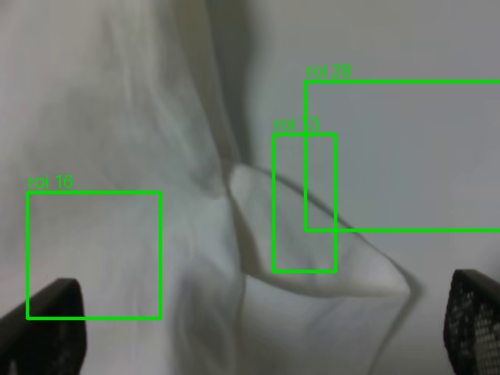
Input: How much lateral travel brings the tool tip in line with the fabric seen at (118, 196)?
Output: Something like 5.3 centimetres to the left.
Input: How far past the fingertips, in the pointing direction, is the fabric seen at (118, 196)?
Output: Close to 6.3 centimetres.
